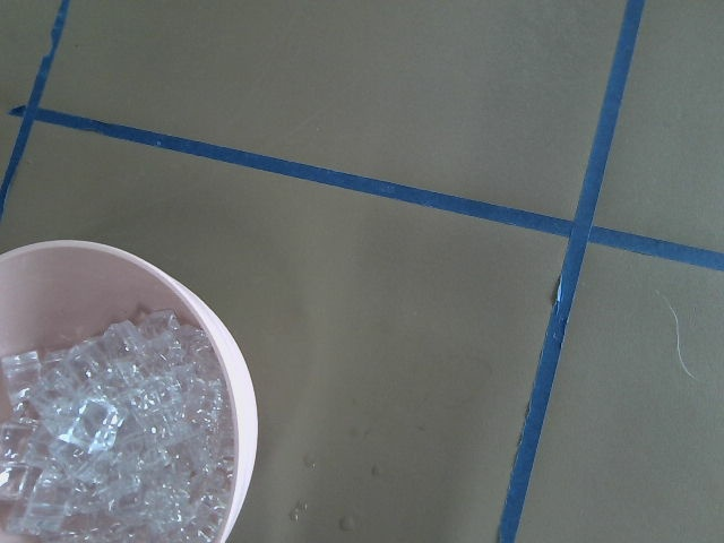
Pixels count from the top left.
What's the distance between the spot at x=513, y=373 and the spot at x=367, y=122?
A: 0.390 m
B: 0.185 m
Answer:
B
How far away does the spot at x=394, y=355 sit from the point where this was shot?
A: 1.814 m
B: 1.024 m
C: 0.579 m
D: 0.327 m
Answer:
D
Is the spot at x=204, y=91 nearer the camera than the spot at x=658, y=44, or is it the reverse?
A: the spot at x=658, y=44
B: the spot at x=204, y=91
Answer:
A
Is the spot at x=119, y=76 less than 0.2 m out from the lens?
A: Yes
B: No
Answer:
B
I'm checking: the spot at x=367, y=122 further than 0.16 m from the camera?
A: No
B: Yes
Answer:
B
Measure the straight-line distance from the spot at x=394, y=355 to the spot at x=144, y=350.
A: 0.285 m
B: 1.002 m
C: 0.534 m
D: 0.152 m
Answer:
D
please estimate depth for the spot at x=144, y=350
A: 0.315 m
B: 0.632 m
C: 2.544 m
D: 1.268 m
Answer:
A
Where along the depth axis is the spot at x=513, y=373, counting from the camera?
A: 1.484 m
B: 0.313 m
C: 0.682 m
Answer:
B
